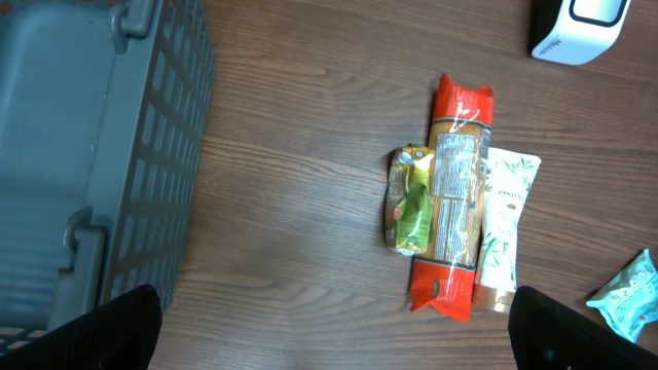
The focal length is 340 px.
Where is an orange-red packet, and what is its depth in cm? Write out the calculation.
Pixel: (460, 134)
Edge pixels: (438, 310), (467, 89)
Apparent size = √((467 − 438)² + (310 − 89)²) = 223 px
Real size ≈ 28.0 cm
Distance from the camera = focal length × real size / apparent size = 340 × 28.0 / 223 = 42.7 cm
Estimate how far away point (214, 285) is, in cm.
41.3
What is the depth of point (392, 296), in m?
0.43
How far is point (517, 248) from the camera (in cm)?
45.6
